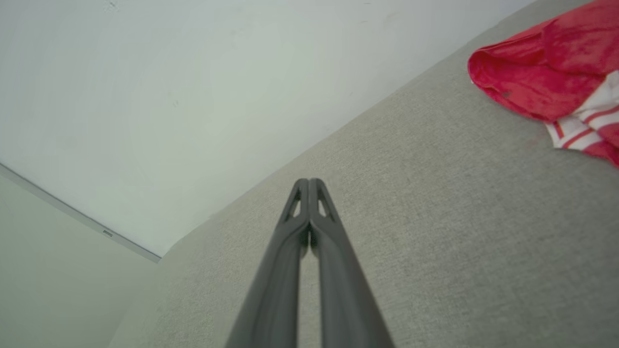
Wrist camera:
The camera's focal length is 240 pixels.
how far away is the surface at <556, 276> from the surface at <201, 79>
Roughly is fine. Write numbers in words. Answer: seventy-one centimetres
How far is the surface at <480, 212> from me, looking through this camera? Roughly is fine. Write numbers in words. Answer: eighteen centimetres
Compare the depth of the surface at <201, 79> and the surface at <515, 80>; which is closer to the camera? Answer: the surface at <515, 80>
